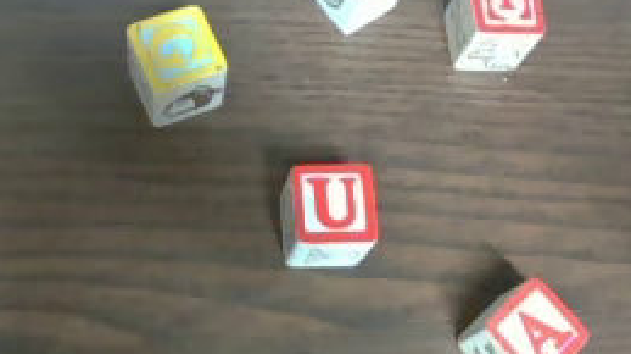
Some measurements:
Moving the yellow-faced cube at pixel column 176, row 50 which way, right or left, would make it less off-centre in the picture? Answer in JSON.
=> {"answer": "right"}
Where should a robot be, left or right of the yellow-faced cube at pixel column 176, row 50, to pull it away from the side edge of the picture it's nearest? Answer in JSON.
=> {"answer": "right"}
